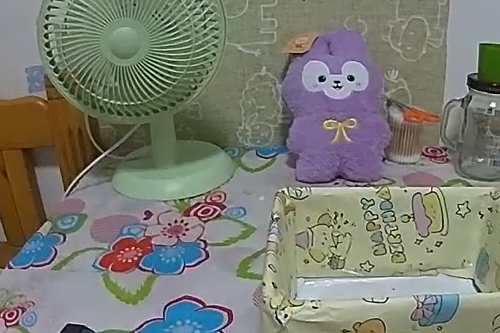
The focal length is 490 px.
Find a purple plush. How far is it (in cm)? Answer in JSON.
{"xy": [337, 104], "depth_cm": 62.8}
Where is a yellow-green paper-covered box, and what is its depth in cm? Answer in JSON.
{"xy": [412, 310], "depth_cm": 26.8}
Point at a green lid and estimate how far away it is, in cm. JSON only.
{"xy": [496, 63], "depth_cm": 59.0}
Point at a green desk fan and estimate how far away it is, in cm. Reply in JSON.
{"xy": [139, 65], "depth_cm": 48.6}
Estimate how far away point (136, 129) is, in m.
0.747
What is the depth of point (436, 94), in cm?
74.4
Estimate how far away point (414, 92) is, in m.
0.742
